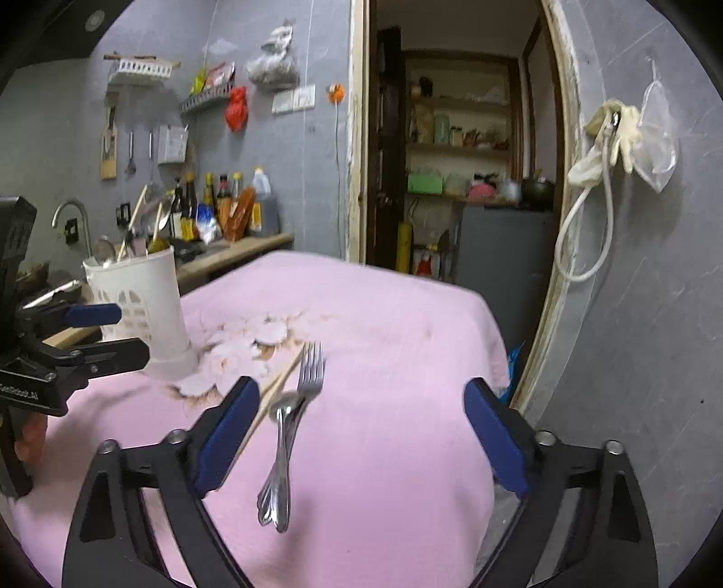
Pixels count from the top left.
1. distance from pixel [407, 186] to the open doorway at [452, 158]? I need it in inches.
17.5 inches.
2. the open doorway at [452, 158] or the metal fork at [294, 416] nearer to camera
The metal fork.
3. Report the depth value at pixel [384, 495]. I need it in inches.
5.7 inches.
